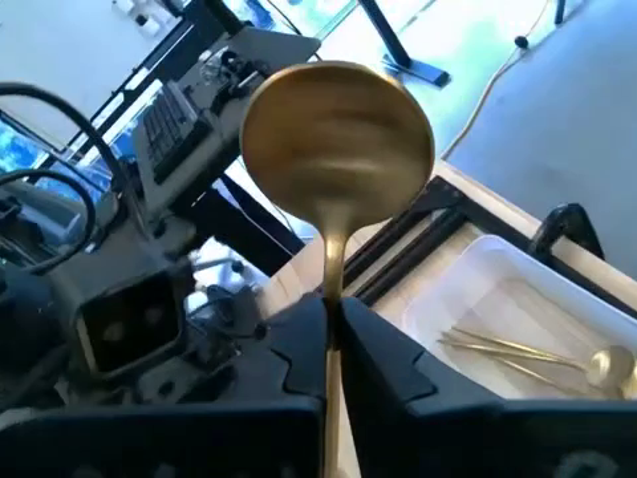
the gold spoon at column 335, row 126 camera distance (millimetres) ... 93
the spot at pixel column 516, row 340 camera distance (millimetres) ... 419
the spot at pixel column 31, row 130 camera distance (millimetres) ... 2711
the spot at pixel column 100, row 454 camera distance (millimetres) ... 34
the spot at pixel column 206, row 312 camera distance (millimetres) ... 613
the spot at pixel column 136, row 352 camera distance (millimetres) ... 192
